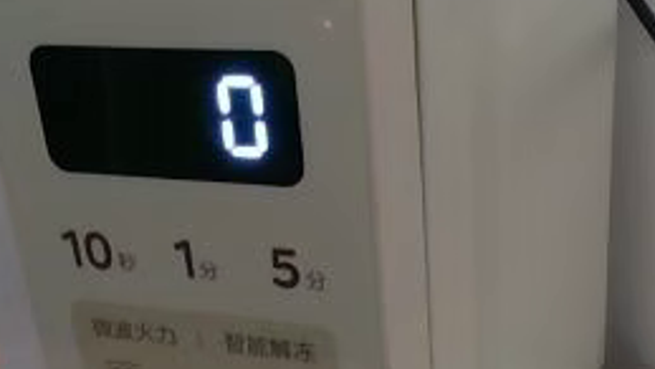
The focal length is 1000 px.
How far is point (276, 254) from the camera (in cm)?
17.9
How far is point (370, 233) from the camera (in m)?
0.17
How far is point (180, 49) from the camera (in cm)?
16.7
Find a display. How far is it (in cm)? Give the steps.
Position in the image: (168, 117)
Edge pixels: (165, 178), (168, 49)
Size in pixels = √((168 − 165)² + (178 − 49)²) = 129 px
Physical size ≈ 2.3 cm
Distance from the camera = focal length × physical size / size in pixels = 1000 × 2.3 / 129 = 17.8 cm
